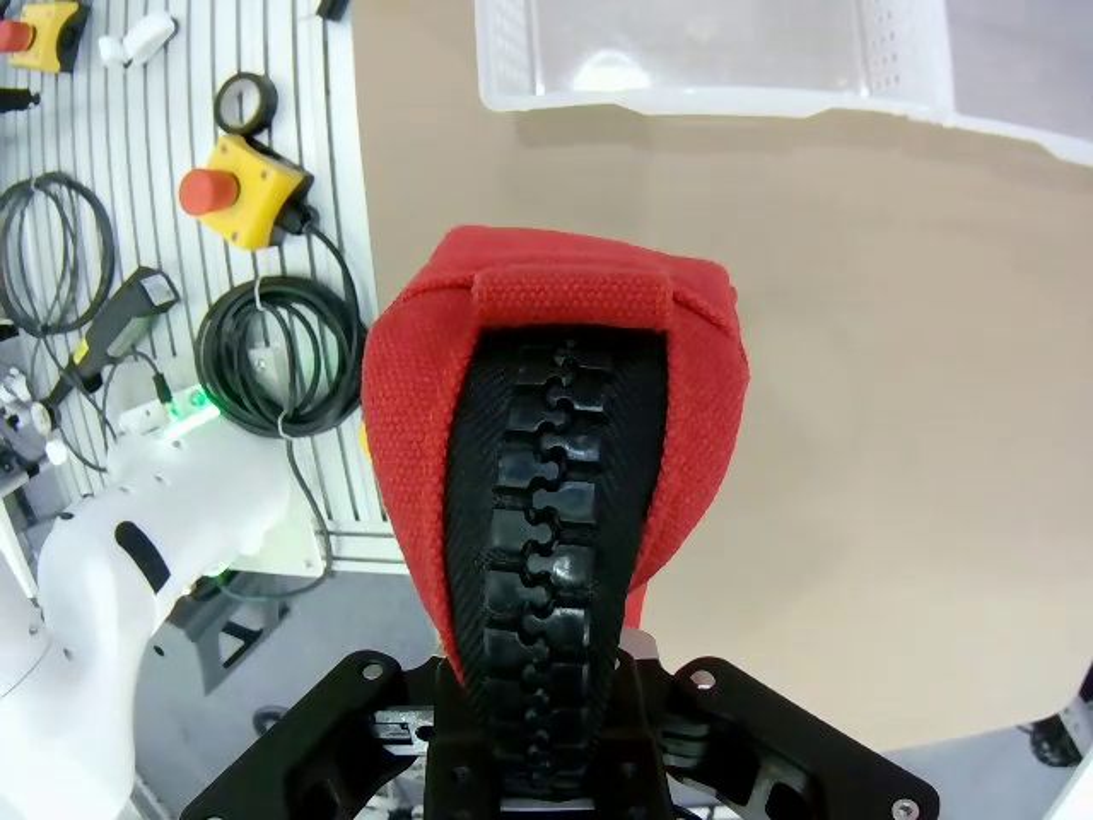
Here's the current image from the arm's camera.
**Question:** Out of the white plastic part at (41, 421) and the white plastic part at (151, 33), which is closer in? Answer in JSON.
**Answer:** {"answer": "white plastic part at (151, 33)"}

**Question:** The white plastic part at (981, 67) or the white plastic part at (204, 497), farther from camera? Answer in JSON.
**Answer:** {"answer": "white plastic part at (204, 497)"}

